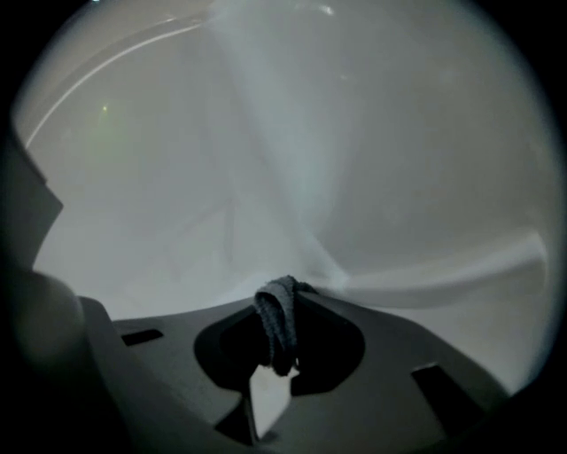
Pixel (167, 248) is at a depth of 12.2 centimetres.
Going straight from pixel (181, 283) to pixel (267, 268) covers 9.7 centimetres.
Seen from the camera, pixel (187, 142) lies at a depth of 14.4 centimetres.
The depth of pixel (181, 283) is 11.7 centimetres.
